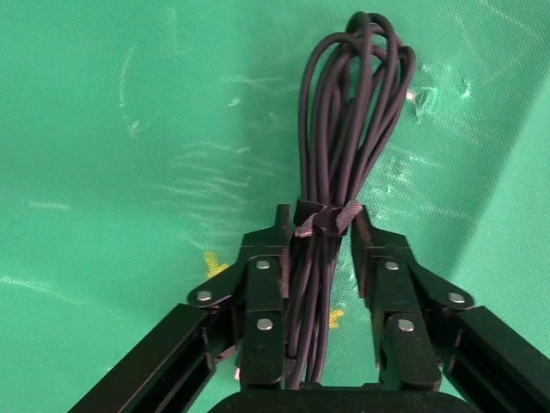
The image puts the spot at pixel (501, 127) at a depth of 19.4 centimetres.
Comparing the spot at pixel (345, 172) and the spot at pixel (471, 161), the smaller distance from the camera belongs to the spot at pixel (345, 172).
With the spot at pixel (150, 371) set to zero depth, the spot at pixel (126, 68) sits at 11.2 centimetres.
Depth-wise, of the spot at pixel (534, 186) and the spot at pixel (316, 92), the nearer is the spot at pixel (316, 92).
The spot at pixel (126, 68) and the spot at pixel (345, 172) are 12.4 centimetres apart.
